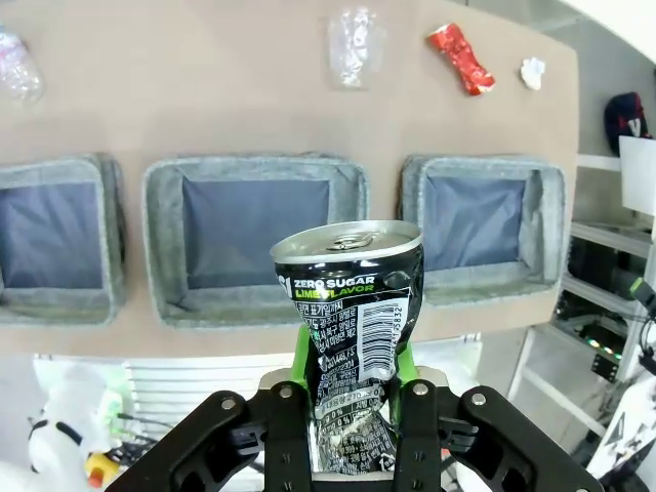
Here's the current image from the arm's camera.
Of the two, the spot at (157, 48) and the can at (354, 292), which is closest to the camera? the can at (354, 292)
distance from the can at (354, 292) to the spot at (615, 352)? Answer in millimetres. 2163 mm
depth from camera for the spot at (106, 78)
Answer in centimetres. 41.7 cm
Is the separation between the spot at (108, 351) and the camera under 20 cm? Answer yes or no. no
